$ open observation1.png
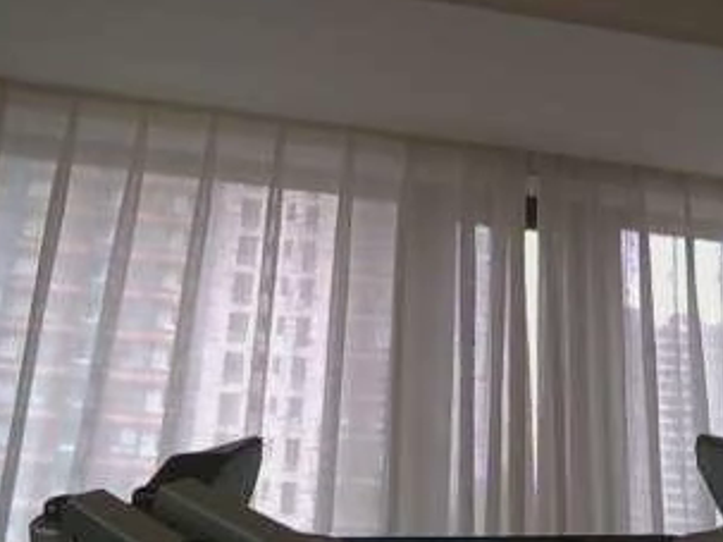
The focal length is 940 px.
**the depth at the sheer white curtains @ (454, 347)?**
2.55m

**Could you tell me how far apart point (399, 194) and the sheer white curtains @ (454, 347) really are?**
0.46m

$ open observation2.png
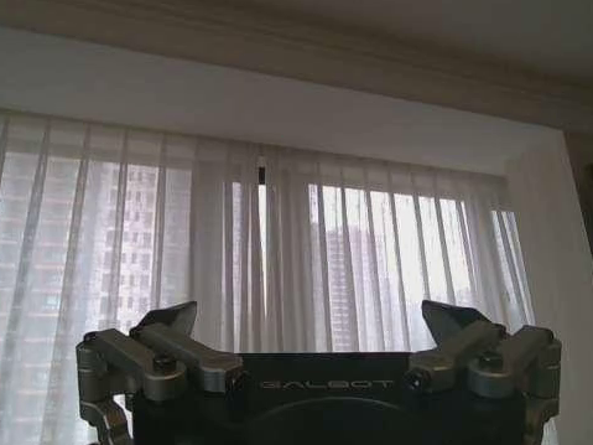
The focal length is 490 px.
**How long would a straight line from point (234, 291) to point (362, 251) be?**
0.80m

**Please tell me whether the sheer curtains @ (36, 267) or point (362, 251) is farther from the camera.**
point (362, 251)

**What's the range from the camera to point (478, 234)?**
3.20m

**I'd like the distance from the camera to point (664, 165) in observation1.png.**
2.57m

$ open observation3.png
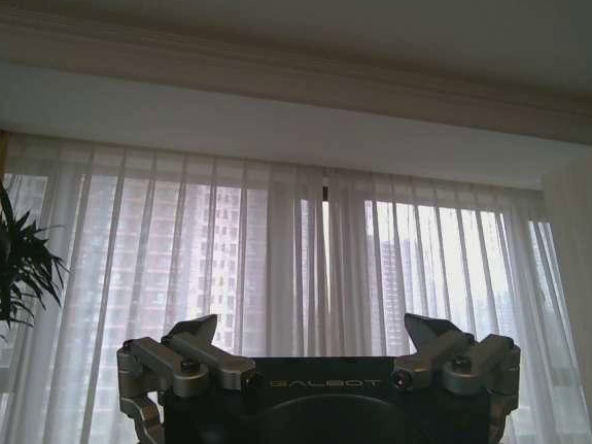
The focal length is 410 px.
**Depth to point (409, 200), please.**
2.89m

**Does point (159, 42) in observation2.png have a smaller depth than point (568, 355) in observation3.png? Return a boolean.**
true

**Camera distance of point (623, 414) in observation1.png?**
2.59m

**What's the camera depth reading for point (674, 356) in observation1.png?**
2.67m

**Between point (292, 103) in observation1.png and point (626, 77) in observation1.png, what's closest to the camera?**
point (626, 77) in observation1.png

